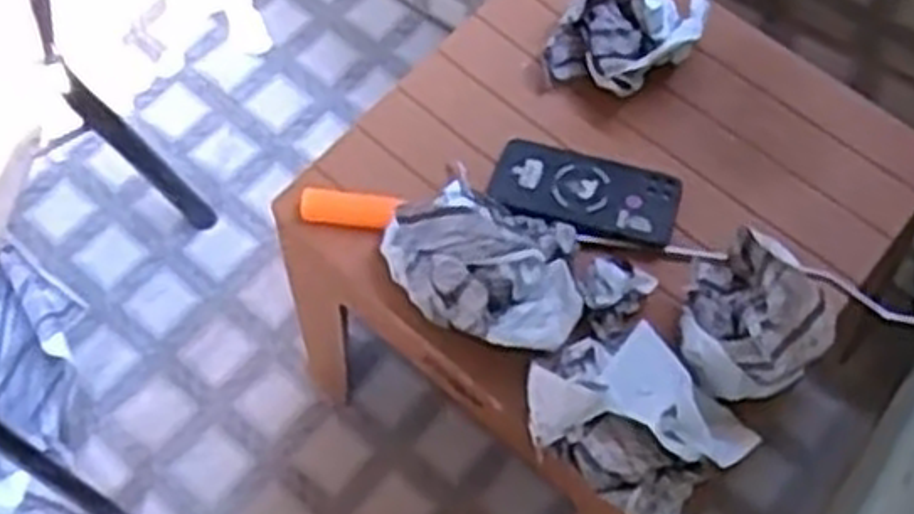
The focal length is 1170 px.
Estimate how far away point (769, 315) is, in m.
0.894
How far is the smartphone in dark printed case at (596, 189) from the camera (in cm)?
107.1
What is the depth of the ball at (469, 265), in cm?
98.2
